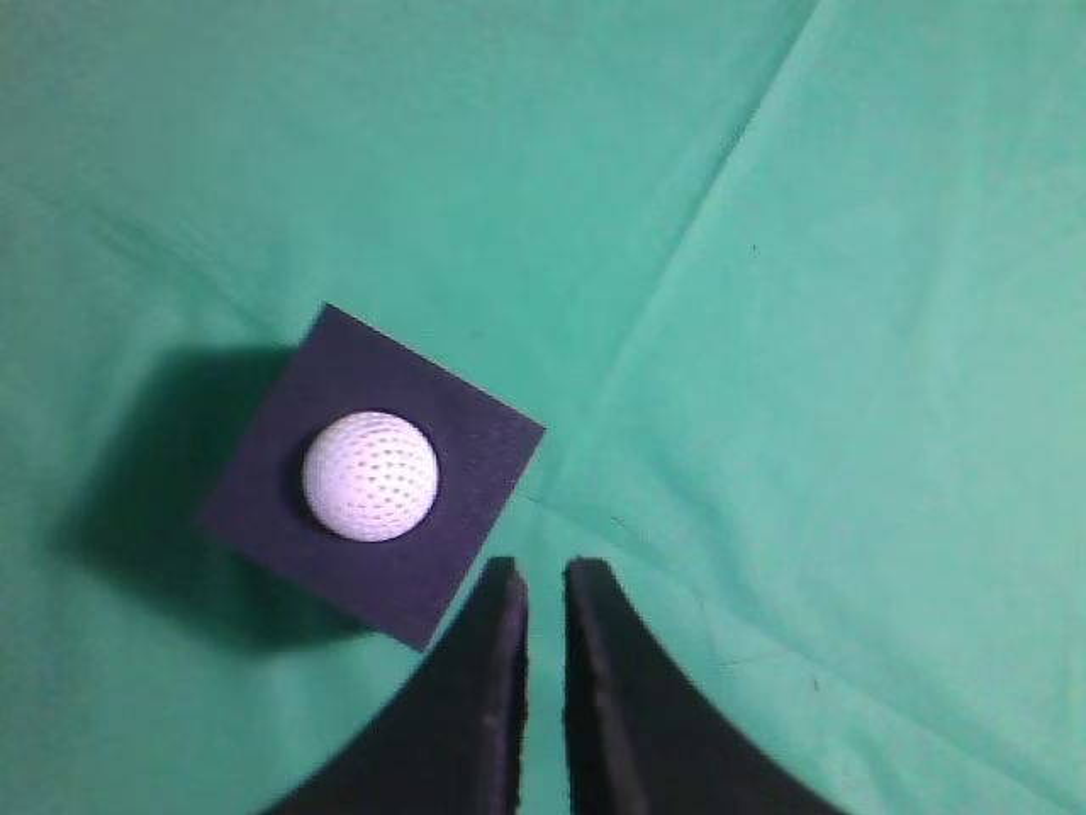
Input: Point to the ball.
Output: x=369, y=476
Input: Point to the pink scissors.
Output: This photo doesn't show any pink scissors.
